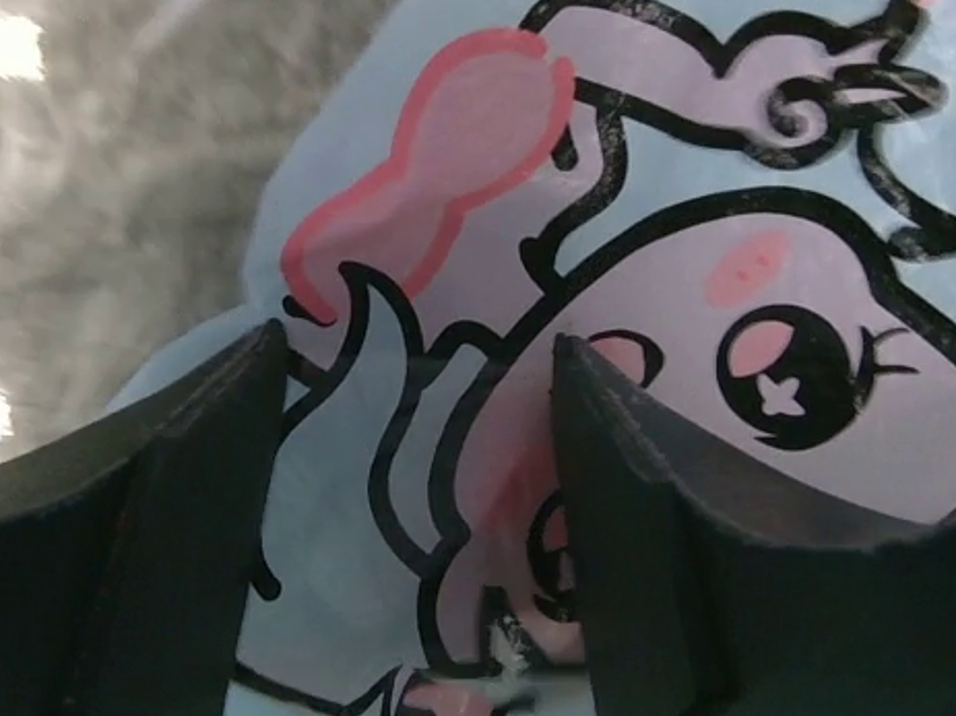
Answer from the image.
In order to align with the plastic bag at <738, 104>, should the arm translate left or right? From what I can see, right.
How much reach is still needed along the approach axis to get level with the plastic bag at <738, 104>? Looks like 36 millimetres.
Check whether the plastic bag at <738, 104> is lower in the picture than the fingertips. No.
